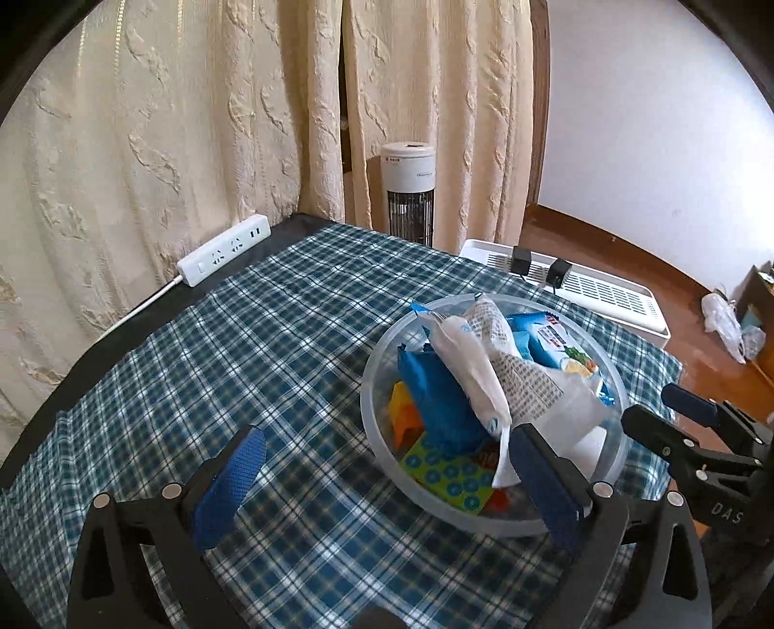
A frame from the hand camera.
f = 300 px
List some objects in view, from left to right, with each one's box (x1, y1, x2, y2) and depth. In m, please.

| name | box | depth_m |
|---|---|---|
| white power strip | [177, 214, 270, 286] | 0.400 |
| clear plastic bowl | [360, 294, 629, 537] | 0.233 |
| white tower heater | [381, 142, 436, 247] | 0.529 |
| orange wrapper | [388, 381, 424, 450] | 0.195 |
| blue snack wrapper | [397, 345, 491, 456] | 0.163 |
| green snack package | [400, 434, 493, 515] | 0.162 |
| white plastic wrapper | [417, 312, 511, 439] | 0.179 |
| white plastic wrapper | [465, 295, 609, 488] | 0.125 |
| black power adapter | [510, 246, 532, 276] | 0.574 |
| black power adapter | [546, 258, 572, 291] | 0.532 |

